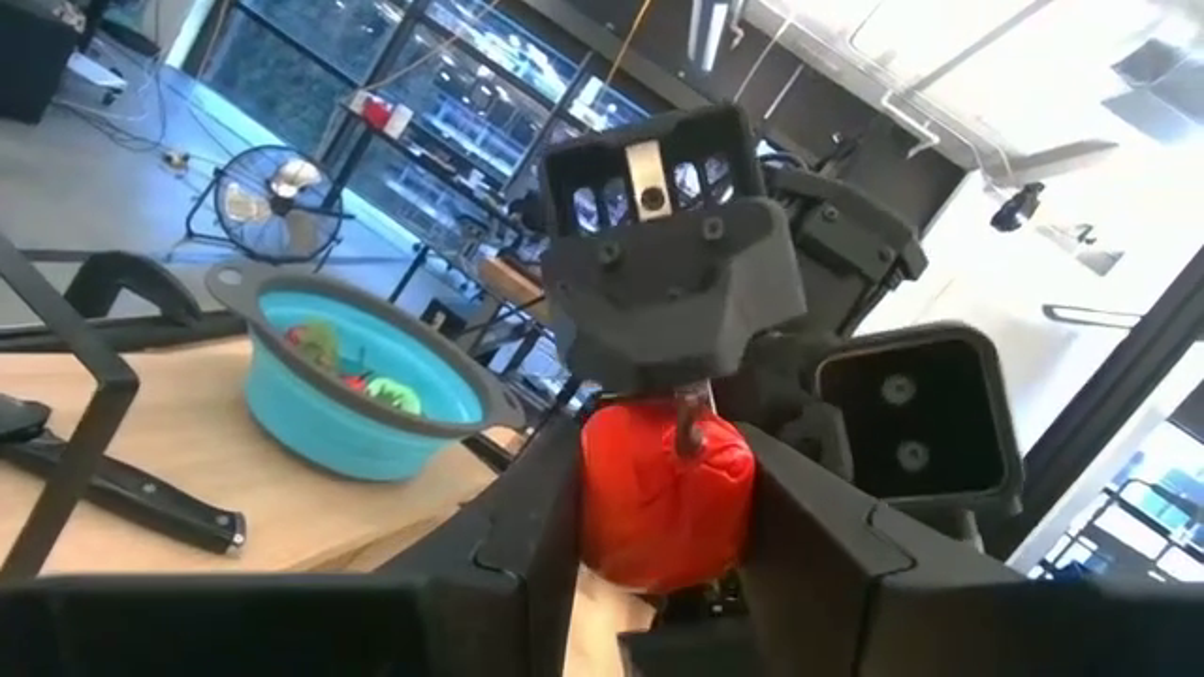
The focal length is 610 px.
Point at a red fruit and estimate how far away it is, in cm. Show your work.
Pixel: (663, 493)
Edges: (667, 401), (667, 591)
Span in the image = 591 − 401 = 190 px
True span ≈ 2.7 cm
Depth = focal length × true span / span in the image = 610 × 2.7 / 190 = 8.7 cm
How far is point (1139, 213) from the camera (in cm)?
361.0
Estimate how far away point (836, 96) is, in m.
4.359
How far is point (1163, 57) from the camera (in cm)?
219.9
